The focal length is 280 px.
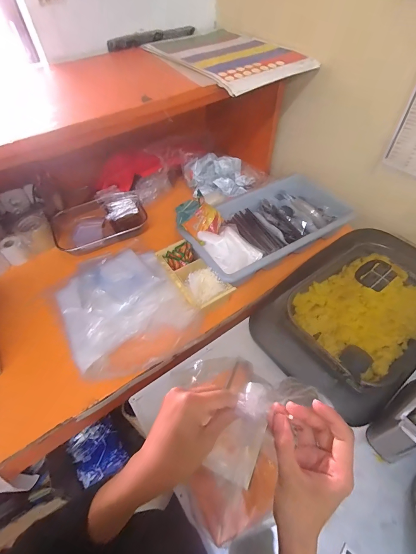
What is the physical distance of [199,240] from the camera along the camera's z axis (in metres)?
0.805

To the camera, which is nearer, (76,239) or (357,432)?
(357,432)

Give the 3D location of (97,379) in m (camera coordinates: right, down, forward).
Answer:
(-0.232, 0.215, 0.585)

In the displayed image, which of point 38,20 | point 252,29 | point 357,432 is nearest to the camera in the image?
point 357,432

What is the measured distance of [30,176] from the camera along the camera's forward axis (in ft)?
3.072

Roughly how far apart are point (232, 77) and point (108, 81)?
443mm

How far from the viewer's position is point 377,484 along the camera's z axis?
49.7 cm

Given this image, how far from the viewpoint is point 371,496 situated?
48.8 cm

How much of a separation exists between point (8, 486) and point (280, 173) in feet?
3.772

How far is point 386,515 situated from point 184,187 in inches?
40.89

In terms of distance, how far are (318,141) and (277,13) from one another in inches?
15.44

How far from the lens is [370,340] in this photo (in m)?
0.612

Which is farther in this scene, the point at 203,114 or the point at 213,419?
the point at 203,114

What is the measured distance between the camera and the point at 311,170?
942 mm

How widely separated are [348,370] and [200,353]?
0.321m

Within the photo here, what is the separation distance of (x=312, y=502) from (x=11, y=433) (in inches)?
26.91

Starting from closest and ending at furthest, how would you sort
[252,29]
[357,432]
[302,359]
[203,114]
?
[357,432], [302,359], [252,29], [203,114]

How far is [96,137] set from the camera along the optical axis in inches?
24.71

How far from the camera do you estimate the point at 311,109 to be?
2.891 feet

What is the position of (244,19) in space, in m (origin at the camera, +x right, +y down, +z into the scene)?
(0.122, -0.857, 0.925)

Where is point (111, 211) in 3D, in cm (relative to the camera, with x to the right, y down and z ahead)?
(-31.7, -21.6, 91.6)

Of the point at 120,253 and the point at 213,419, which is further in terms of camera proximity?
the point at 120,253

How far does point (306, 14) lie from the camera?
0.778 meters
